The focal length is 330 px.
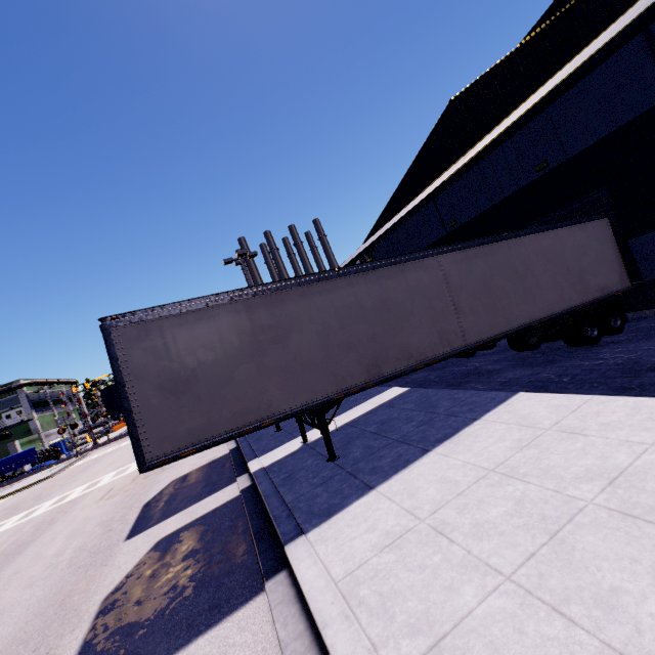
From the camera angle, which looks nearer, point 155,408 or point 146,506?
point 155,408

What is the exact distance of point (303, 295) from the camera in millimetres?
7219

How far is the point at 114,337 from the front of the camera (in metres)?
5.90

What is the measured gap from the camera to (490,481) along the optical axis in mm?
4289

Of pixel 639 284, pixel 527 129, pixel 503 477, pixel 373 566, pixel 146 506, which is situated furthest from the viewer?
pixel 527 129

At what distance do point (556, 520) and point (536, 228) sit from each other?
9.44 m

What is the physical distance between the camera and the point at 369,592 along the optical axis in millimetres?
3320

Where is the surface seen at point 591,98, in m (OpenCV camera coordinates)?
(8.66, -7.51, 10.76)

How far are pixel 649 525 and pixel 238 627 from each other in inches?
173

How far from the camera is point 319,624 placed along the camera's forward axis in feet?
10.3

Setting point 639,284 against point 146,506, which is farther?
point 639,284

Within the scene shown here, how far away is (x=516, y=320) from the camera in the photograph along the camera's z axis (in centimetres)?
921

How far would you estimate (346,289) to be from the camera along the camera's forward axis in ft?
24.9

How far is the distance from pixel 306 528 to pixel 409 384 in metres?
9.36

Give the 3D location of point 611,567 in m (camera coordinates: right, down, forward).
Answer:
(2.28, 1.93, 2.63)

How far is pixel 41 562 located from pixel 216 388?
25.9 feet

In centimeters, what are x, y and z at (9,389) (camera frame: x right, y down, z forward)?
(-5343, 1041, 5506)

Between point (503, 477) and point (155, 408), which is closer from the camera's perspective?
point (503, 477)

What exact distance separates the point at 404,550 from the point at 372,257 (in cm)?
2283

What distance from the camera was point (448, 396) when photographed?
26.9 feet

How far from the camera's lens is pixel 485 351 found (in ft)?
49.9

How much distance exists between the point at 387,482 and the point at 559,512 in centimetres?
246

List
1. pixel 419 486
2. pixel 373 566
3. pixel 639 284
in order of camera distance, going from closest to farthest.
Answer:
pixel 373 566 < pixel 419 486 < pixel 639 284
